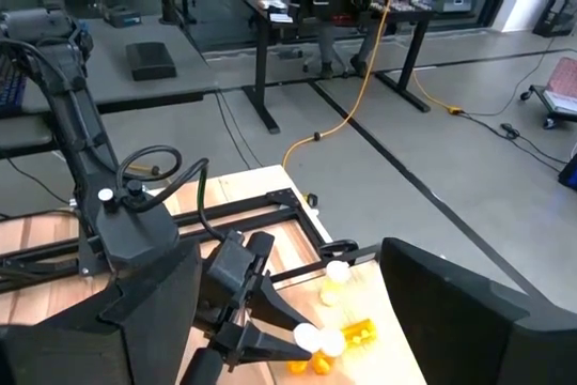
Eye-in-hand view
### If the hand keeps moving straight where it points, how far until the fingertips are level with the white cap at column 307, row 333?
17.5 centimeters.

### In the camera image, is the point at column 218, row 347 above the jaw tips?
No.

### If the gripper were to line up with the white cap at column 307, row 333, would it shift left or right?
Right.

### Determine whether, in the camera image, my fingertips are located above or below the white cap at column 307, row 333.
Above.

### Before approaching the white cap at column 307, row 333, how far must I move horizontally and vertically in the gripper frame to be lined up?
3.2 centimeters to the right, 19.4 centimeters down.

